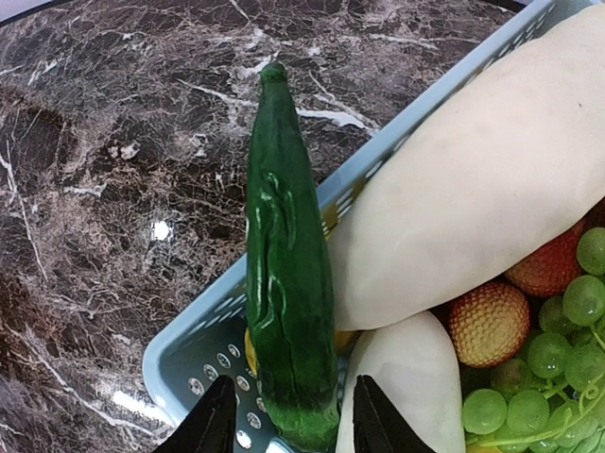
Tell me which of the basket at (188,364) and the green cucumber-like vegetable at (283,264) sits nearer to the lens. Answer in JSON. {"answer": "green cucumber-like vegetable"}
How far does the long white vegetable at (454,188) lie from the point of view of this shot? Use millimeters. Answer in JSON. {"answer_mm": 83}
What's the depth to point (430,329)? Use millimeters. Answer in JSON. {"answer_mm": 110}
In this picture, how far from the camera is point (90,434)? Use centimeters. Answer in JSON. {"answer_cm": 19.2}
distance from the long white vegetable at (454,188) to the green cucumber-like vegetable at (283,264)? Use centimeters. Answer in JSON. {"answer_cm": 5.2}
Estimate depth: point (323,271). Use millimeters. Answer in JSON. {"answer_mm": 88}
